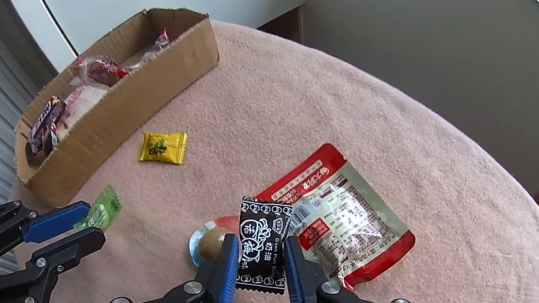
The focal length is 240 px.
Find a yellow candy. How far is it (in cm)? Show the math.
Position in the image: (162, 147)
Endpoints: (160, 162), (163, 133)
Span in the image = √((163 − 160)² + (162 − 133)²) = 29 px
Real span ≈ 2.5 cm
Distance = focal length × real span / span in the image = 240 × 2.5 / 29 = 20.7 cm
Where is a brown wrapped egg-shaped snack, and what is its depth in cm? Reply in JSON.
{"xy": [209, 245], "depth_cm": 14.5}
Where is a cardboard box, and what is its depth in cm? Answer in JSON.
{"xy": [132, 106], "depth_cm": 19.7}
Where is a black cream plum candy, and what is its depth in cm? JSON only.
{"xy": [263, 231], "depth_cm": 12.4}
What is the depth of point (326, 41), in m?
0.647
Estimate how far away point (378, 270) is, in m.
0.128
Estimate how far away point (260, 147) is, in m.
0.194
